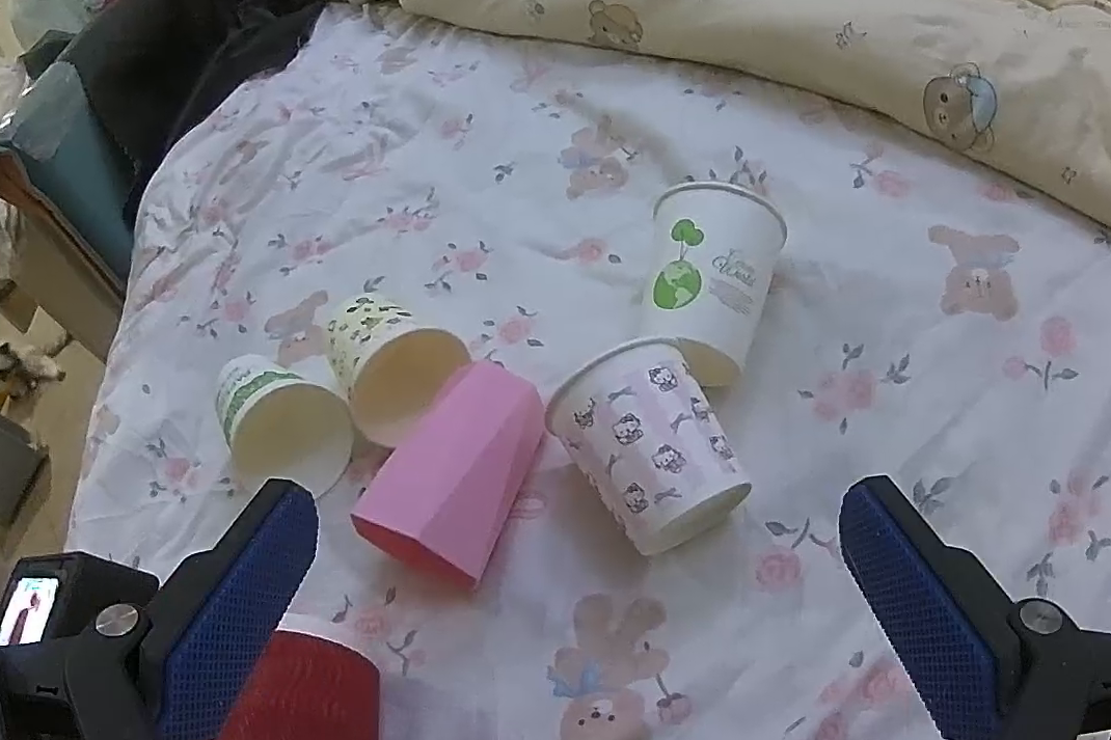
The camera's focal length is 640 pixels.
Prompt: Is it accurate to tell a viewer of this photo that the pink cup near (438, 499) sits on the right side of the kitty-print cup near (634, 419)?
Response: No

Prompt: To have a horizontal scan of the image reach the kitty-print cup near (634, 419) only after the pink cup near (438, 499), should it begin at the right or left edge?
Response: Left

